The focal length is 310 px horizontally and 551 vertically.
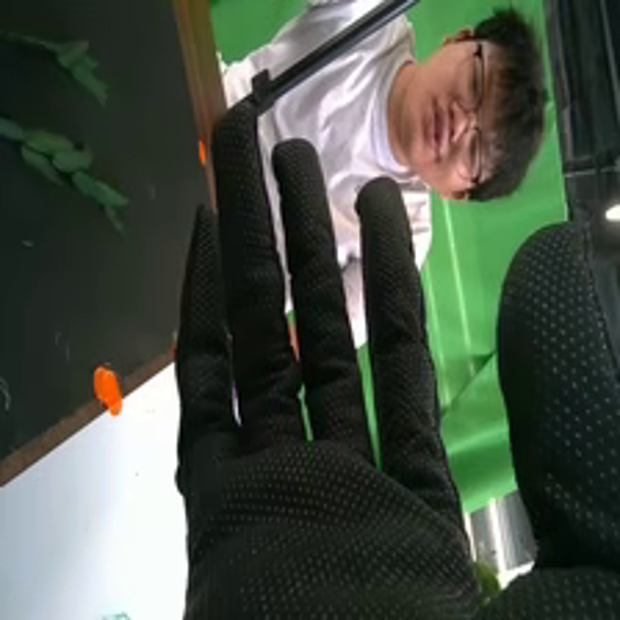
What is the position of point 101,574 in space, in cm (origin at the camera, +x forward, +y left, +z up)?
(18.1, 12.4, -8.8)

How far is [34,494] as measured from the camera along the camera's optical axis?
0.510 feet

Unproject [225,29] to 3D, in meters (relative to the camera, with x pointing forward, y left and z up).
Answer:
(1.164, 0.327, 0.587)

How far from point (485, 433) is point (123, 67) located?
167.6 centimetres

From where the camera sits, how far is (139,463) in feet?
0.728

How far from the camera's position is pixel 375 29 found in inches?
19.12

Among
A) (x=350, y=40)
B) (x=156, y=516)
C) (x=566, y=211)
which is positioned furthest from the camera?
(x=566, y=211)

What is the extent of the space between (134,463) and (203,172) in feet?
0.783

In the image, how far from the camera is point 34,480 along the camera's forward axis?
0.513ft

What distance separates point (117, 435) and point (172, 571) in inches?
2.91

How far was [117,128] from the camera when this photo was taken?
25.5 centimetres

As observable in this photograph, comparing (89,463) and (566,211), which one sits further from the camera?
(566,211)

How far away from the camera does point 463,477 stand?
5.134 ft

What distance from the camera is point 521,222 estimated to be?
4.303 ft

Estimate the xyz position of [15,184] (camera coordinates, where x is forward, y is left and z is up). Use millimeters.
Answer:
(171, 164, 38)

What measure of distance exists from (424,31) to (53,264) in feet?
4.524

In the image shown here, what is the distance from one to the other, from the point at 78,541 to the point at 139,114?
0.210 metres

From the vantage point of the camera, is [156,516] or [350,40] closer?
[156,516]

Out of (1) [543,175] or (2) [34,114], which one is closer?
(2) [34,114]

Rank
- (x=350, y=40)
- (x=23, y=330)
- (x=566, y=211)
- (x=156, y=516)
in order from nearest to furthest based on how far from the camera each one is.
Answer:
(x=23, y=330) < (x=156, y=516) < (x=350, y=40) < (x=566, y=211)

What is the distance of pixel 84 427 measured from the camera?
18.6 centimetres

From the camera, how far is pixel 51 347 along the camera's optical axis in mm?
175

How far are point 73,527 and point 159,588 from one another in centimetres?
7.0
